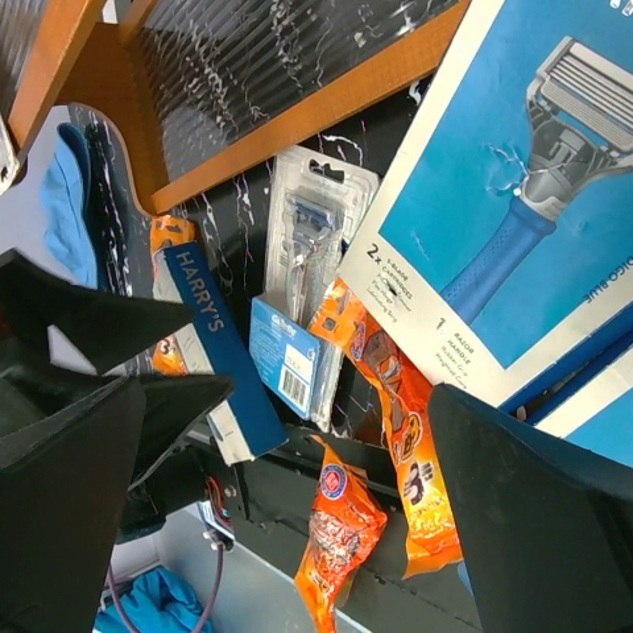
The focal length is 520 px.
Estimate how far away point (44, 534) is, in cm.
9.0
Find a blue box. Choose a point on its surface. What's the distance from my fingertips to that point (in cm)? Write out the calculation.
Where the fingertips would meet: at (280, 389), depth ≈ 14.9 cm
Blue box: at (247, 427), depth ≈ 41.1 cm
Ahead = object depth - fingertip depth = 41.1 - 14.9 = 26.2 cm
Right of the fingertips ≈ -2.9 cm
Down from the fingertips ≈ 6.5 cm
Total distance = √(ahead² + right² + down²) = √(26.2² + (-2.9)² + 6.5²) = 27.1 cm
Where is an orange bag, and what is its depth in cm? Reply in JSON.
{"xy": [347, 520], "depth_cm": 36.1}
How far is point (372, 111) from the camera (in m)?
0.299
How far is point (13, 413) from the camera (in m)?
0.238
